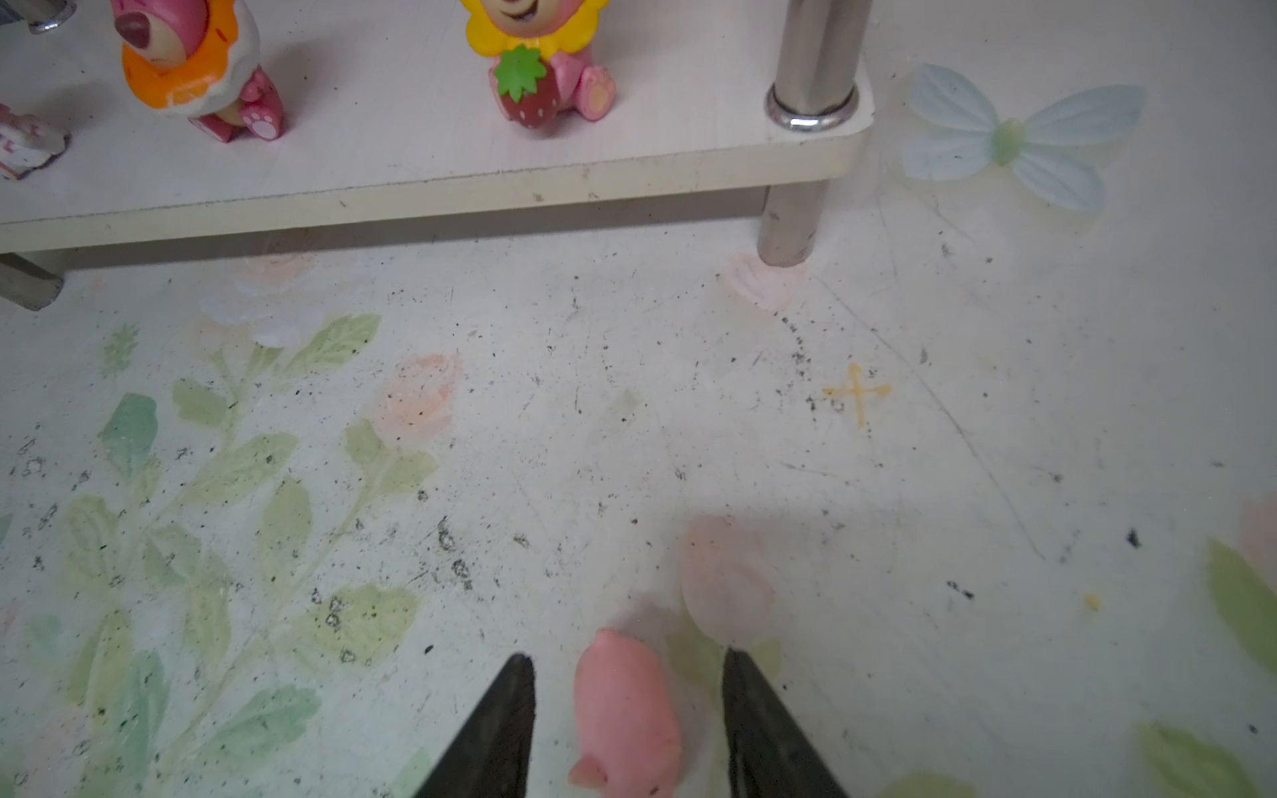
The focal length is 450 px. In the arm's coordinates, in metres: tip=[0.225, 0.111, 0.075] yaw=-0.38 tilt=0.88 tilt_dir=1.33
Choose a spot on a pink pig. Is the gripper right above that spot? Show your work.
Pink pig: pixel (627, 724)
Spot straight below the gripper: (647, 661)
Gap right in the picture ≈ -0.006 m
Gap up in the picture ≈ -0.015 m
Picture right, in the arm's axes = (cos(yaw), sin(yaw)) = (cos(-0.38), sin(-0.38)) = (0.929, -0.371)
Picture up, in the arm's axes = (-sin(yaw), cos(yaw)) = (0.371, 0.929)
Move = gap right × picture right + gap up × picture up = -0.006 × (0.929, -0.371) + (-0.015) × (0.371, 0.929) = (-0.011, -0.012) m
Target = tip + move = (0.225, 0.111) + (-0.011, -0.012) = (0.214, 0.099) m
Distance to move = √((-0.011)² + (-0.012)²) = 0.016 m
Lined up (within 0.02 m)? 0.016 < 0.02, so yes
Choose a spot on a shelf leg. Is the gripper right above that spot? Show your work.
Shelf leg: pixel (795, 203)
Spot straight below the gripper: (647, 661)
Gap right in the picture ≈ 0.066 m
Gap up in the picture ≈ 0.157 m
Picture right, in the arm's axes = (cos(yaw), sin(yaw)) = (cos(-0.38), sin(-0.38)) = (0.929, -0.371)
Picture up, in the arm's axes = (-sin(yaw), cos(yaw)) = (0.371, 0.929)
Move = gap right × picture right + gap up × picture up = 0.066 × (0.929, -0.371) + 0.157 × (0.371, 0.929) = (0.120, 0.121) m
Target = tip + move = (0.225, 0.111) + (0.120, 0.121) = (0.345, 0.232) m
Distance to move = √(0.120² + 0.121²) = 0.170 m
Lined up (within 0.02 m)? 0.170 ≥ 0.02, so no
